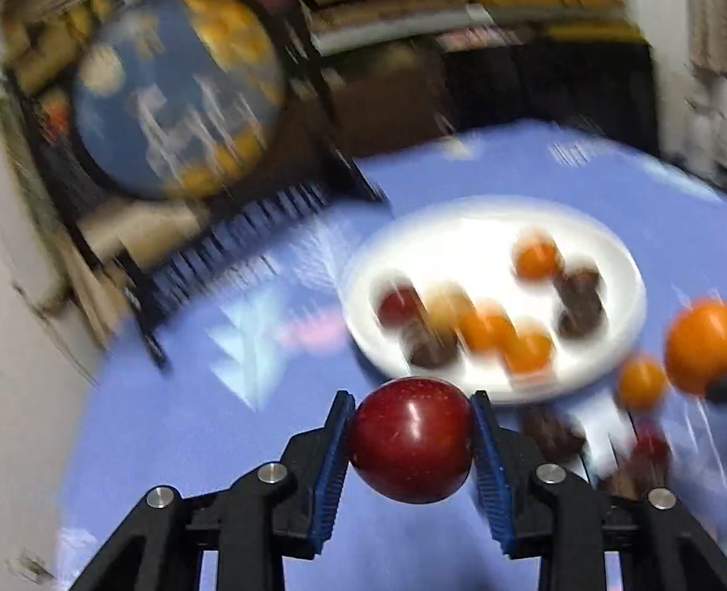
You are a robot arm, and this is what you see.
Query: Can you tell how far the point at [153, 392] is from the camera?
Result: 36 cm
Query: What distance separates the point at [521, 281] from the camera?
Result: 32 cm
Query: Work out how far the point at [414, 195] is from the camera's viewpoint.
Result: 56 cm
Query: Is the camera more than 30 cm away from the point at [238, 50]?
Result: yes
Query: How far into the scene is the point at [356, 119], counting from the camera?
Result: 115 cm
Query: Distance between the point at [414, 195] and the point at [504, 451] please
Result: 51 cm
